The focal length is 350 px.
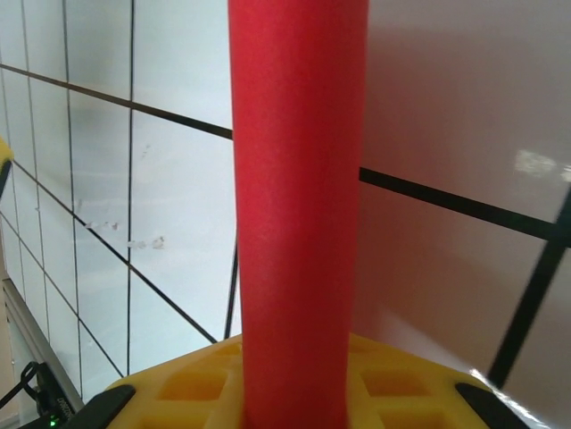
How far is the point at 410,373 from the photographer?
6.8 centimetres

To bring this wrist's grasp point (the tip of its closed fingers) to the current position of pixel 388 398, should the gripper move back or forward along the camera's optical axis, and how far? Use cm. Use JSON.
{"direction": "back", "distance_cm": 3.4}

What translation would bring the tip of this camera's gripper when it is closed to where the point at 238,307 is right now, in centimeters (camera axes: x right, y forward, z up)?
(-2.3, 6.3, -0.5)

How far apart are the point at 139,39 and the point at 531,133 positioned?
0.180 meters

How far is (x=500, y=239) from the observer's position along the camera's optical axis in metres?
0.083

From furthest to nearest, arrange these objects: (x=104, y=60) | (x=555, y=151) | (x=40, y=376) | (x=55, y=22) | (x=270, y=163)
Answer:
(x=40, y=376) → (x=55, y=22) → (x=104, y=60) → (x=555, y=151) → (x=270, y=163)

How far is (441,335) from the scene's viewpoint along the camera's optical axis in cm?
9.7

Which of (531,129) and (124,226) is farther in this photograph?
(124,226)

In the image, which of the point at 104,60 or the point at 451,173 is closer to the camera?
the point at 451,173

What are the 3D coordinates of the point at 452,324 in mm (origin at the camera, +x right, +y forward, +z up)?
(45, 94, -29)

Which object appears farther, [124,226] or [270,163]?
[124,226]

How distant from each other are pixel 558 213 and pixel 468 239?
1.9 centimetres

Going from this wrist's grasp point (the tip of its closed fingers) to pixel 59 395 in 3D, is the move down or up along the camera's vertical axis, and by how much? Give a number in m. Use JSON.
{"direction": "down", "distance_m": 0.167}

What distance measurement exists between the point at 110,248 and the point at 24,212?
0.240m

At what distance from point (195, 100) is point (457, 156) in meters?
0.113

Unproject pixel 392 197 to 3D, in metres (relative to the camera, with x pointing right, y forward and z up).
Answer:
(0.031, 0.100, 0.006)

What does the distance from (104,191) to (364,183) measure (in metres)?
0.197

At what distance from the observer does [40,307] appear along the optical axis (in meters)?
0.419

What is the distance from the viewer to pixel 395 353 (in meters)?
0.075

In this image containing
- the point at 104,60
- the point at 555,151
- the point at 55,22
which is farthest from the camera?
the point at 55,22

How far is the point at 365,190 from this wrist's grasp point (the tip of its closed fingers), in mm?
50

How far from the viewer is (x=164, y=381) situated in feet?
0.217

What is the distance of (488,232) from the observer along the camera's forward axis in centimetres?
8.5

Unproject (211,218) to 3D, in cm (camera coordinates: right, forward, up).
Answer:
(-3.3, 16.0, 0.0)

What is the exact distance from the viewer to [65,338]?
1.196ft

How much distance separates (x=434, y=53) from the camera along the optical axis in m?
0.087

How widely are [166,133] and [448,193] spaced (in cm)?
13.7
